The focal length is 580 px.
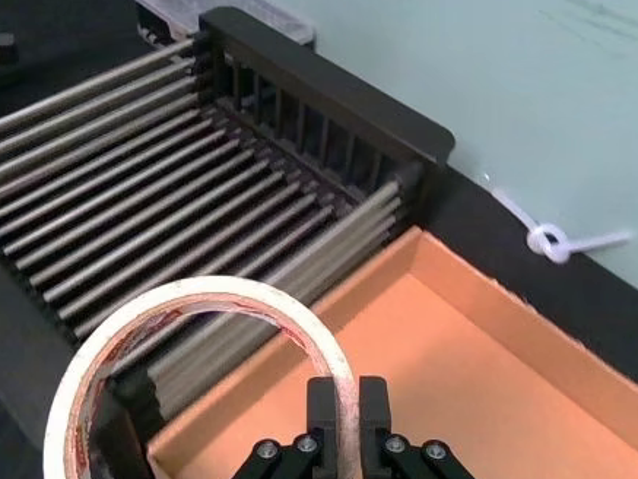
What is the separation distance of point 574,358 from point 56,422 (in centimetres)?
26.1

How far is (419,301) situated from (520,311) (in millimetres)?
65

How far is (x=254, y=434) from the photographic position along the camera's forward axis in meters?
0.304

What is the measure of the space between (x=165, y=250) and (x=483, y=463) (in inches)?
8.73

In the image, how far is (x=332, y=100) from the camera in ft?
1.181

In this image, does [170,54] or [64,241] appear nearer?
[64,241]

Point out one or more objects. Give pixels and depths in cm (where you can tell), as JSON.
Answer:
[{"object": "ring", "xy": [170, 300]}, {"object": "cardboard floor", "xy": [500, 428], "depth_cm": 31.6}]

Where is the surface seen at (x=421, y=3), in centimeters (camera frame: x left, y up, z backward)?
(-7.3, 16.8, -40.1)

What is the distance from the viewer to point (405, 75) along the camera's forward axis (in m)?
0.445

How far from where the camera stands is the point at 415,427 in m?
0.313

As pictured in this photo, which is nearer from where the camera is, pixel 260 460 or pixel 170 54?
pixel 260 460

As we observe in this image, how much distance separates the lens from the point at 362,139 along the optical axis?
362mm

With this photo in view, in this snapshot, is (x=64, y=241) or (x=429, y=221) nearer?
(x=64, y=241)

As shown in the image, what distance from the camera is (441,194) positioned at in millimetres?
436

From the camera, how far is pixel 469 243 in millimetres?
405

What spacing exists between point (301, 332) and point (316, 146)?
9.79 inches

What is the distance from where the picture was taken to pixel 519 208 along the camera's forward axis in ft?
1.393

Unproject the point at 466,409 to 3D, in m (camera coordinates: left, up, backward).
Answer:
(-0.082, -0.095, -0.322)
